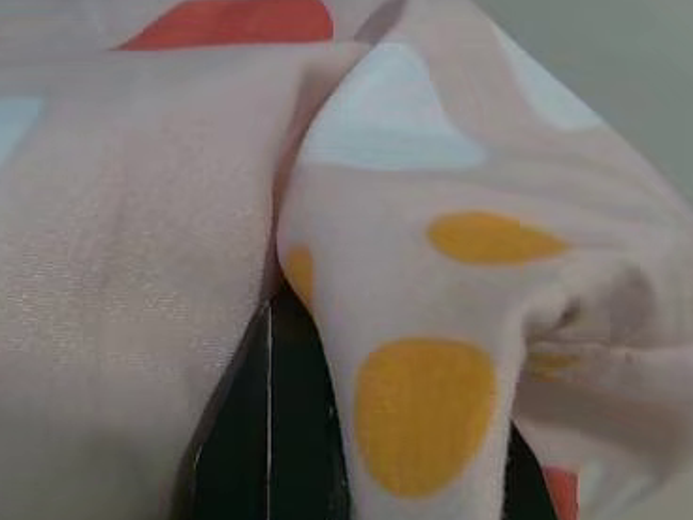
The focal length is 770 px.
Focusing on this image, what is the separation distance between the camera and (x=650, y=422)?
0.110 meters

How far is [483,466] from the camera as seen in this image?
0.064m

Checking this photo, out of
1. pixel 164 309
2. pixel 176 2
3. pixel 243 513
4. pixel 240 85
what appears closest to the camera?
pixel 243 513

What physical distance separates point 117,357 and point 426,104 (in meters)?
0.066

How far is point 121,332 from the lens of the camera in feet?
0.269

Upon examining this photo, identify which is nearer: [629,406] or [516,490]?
[516,490]

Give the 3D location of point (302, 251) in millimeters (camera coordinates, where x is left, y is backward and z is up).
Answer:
(5, -87, 1)

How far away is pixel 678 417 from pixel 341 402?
6.4 cm

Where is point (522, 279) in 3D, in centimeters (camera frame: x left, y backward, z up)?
(-1.8, -8.0, -0.2)

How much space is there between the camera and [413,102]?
12.1 cm

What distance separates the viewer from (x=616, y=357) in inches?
3.86

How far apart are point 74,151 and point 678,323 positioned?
8.1 cm

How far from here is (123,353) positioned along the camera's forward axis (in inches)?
3.19

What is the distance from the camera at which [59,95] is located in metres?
0.099

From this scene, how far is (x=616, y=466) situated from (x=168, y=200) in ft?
0.231

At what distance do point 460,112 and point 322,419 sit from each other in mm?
69

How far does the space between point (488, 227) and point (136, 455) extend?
47mm

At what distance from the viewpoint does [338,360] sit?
7.3 cm

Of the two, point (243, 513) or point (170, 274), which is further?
point (170, 274)

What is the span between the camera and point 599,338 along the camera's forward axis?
0.306 feet

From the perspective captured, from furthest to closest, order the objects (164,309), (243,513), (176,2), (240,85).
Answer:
(176,2)
(240,85)
(164,309)
(243,513)

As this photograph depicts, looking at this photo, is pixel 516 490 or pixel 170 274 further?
pixel 170 274

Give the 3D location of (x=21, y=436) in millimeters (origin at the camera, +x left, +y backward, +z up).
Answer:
(32, -74, -17)
